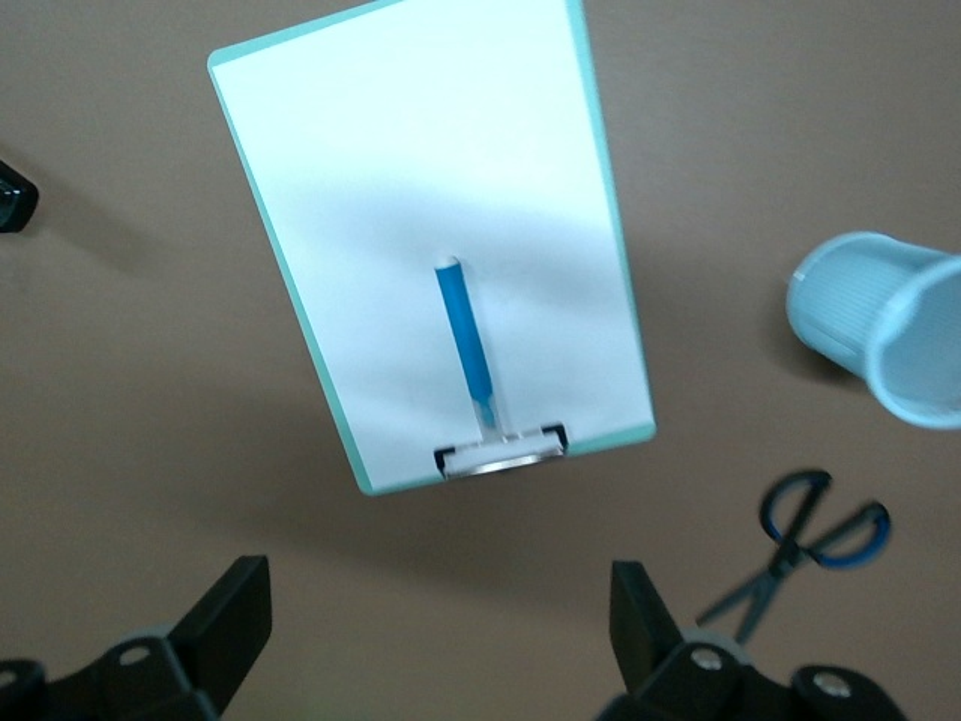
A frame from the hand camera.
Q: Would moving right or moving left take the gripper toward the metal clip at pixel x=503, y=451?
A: Right
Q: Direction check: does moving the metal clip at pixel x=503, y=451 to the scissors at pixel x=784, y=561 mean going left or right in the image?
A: Right
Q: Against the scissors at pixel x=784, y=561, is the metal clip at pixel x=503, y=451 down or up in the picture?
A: Up
